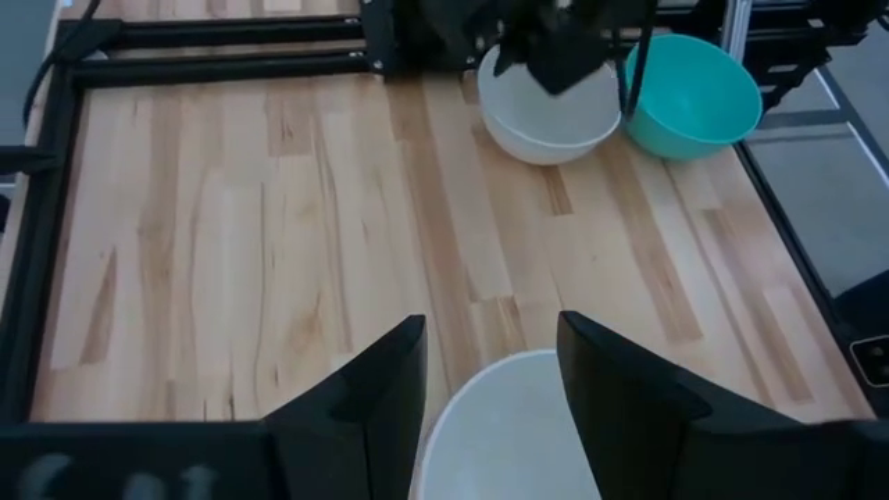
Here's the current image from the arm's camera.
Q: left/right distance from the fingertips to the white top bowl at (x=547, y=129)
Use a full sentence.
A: Measured sideways from the fingers, the position of the white top bowl at (x=547, y=129) is 0.099 m right.
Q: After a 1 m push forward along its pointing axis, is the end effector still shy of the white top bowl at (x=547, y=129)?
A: no
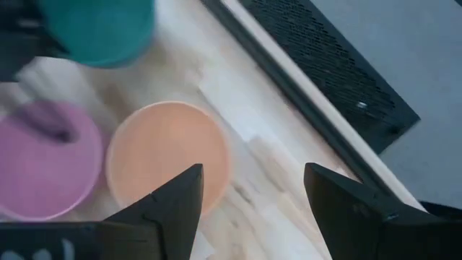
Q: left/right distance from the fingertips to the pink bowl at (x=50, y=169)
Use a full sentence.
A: Measured sideways from the fingers, the position of the pink bowl at (x=50, y=169) is 0.279 m left.
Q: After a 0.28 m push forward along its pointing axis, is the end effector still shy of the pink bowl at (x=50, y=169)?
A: no
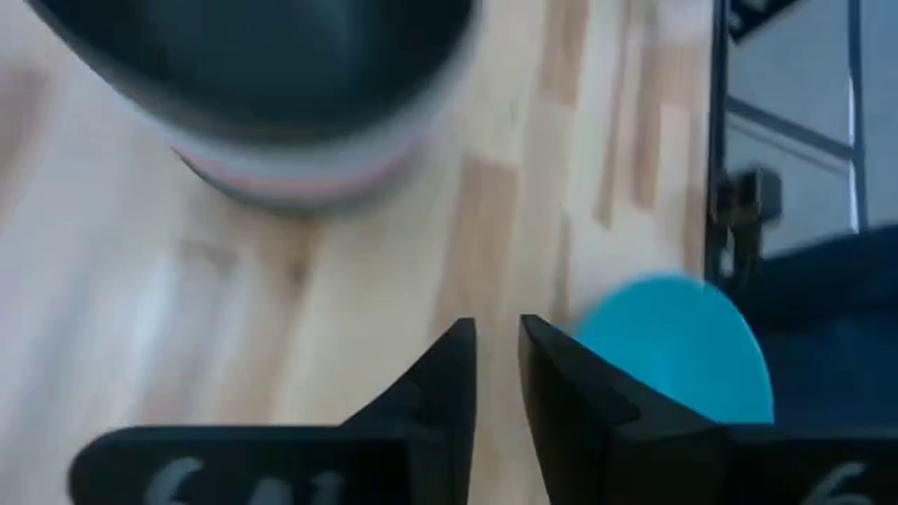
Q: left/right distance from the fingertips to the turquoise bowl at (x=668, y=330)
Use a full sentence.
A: Measured sideways from the fingers, the position of the turquoise bowl is 0.153 m right.
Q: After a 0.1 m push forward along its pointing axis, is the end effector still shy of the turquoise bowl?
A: yes
